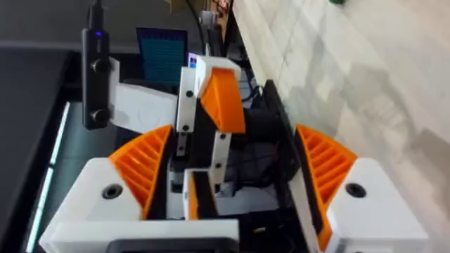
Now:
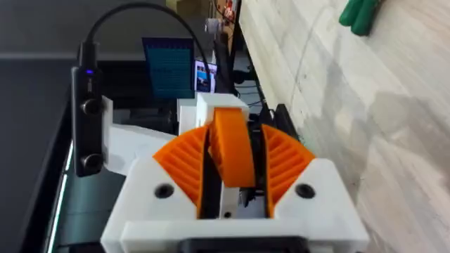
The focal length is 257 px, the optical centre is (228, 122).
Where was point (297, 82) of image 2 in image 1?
[284, 59]
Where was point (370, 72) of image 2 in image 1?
[347, 41]
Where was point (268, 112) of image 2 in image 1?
[258, 89]
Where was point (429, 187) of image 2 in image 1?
[389, 131]
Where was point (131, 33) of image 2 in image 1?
[124, 22]
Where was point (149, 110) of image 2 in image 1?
hidden
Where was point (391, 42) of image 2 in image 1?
[364, 12]
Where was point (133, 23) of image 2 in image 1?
[127, 12]
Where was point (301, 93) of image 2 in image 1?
[289, 69]
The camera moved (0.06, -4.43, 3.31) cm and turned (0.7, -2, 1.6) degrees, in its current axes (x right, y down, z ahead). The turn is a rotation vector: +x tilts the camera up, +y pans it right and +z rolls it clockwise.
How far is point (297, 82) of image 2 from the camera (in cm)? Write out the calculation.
In image 1: (284, 59)
Lens distortion: small
With the camera's turn undone = (284, 59) rotated by (-0.7, 2, -1.6) degrees = (292, 60)
Shift in y = 60 - 82 = -22 px
Pixels from centre = 60 - 122 = -62 px
Depth = (focal length × move down - pixels from centre × move ahead) / shift = (257 × (-4.43) - (-62) × 3.31) / (-22) = (-1138.51 - (-205.22)) / (-22) = -933.29 / (-22) = 42.4 cm
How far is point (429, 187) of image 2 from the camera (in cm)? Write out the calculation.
In image 1: (389, 131)
Lens distortion: small
With the camera's turn undone = (389, 131) rotated by (-0.7, 2, -1.6) degrees = (402, 130)
Shift in y = 130 - 187 = -57 px
Pixels from centre = 130 - 122 = 8 px
Depth = (focal length × move down - pixels from centre × move ahead) / shift = (257 × (-4.43) - 8 × 3.31) / (-57) = (-1138.51 - 26.48) / (-57) = -1164.99 / (-57) = 20.4 cm
